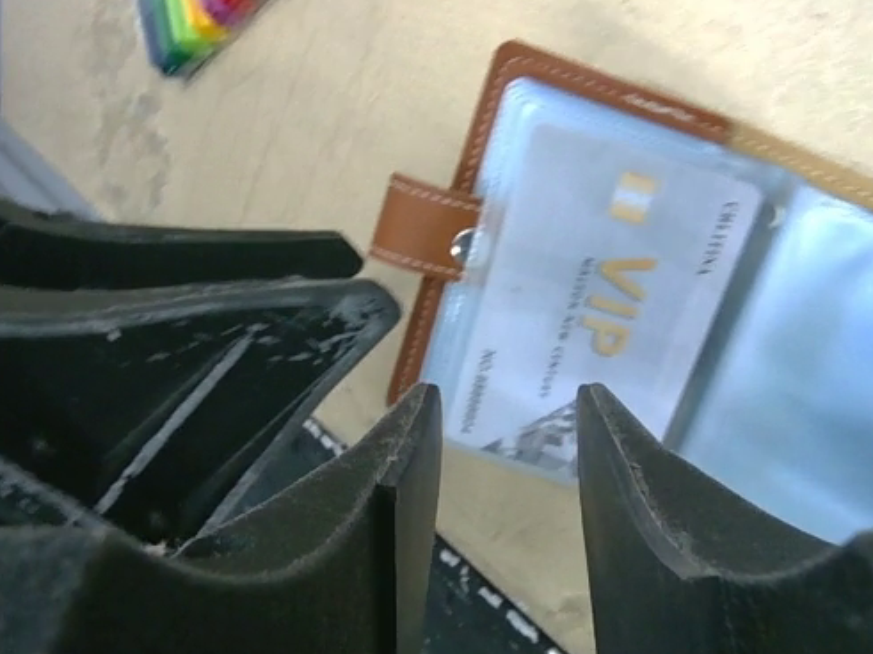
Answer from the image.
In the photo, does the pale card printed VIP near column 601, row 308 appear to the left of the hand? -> nope
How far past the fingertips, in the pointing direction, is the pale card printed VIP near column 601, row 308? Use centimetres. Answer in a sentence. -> For the fingertips to be even with the pale card printed VIP near column 601, row 308, the arm must advance 3.6 centimetres.
